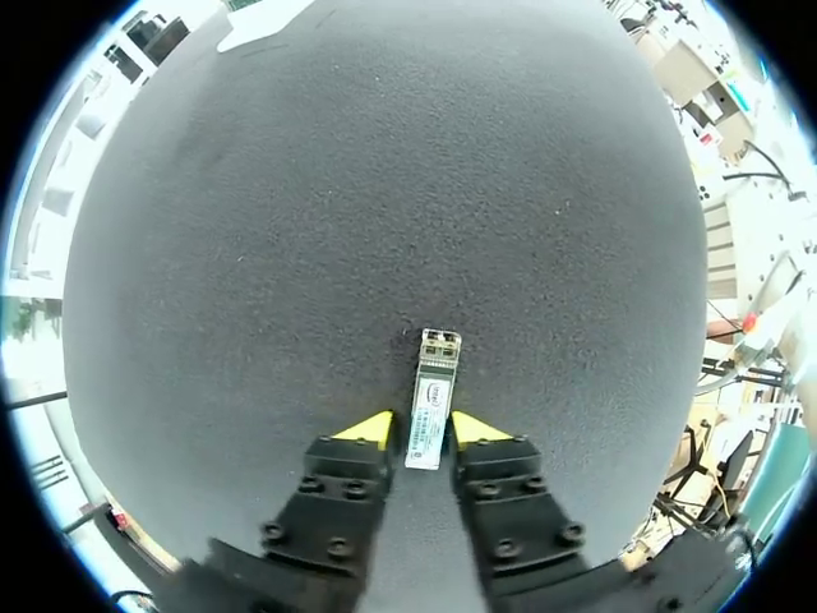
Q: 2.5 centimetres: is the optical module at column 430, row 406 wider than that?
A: no
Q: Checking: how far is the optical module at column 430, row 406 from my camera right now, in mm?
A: I'd estimate 94 millimetres.
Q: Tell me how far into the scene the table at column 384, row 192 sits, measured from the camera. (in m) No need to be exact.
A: It's roughly 0.10 metres from the lens.
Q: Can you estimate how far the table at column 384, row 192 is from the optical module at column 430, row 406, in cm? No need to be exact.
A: Close to 9 centimetres.
